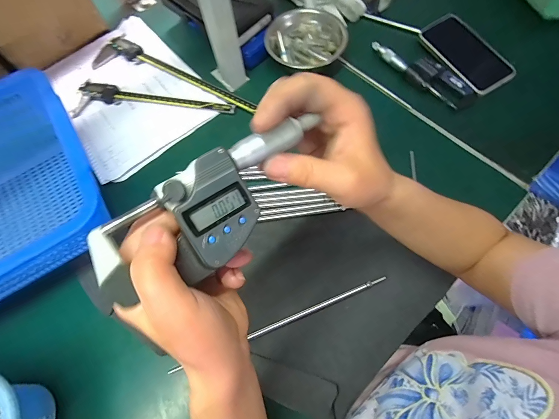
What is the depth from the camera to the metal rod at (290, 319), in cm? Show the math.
Opposite edges: (167, 374), (386, 277)
Real span across the view: about 28.4 cm
Apparent span = sqrt((386 - 167)^2 + (374 - 277)^2) = 240 px
Focal length: about 290 px
Distance from the camera = focal length * real span / apparent span = 290 * 28.4 / 240 = 34.3 cm
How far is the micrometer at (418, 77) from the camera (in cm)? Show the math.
Opposite edges: (372, 42), (473, 102)
Real span across the view: about 19.2 cm
Apparent span = sqrt((473 - 372)^2 + (102 - 42)^2) = 117 px
Distance from the camera = focal length * real span / apparent span = 290 * 19.2 / 117 = 47.6 cm
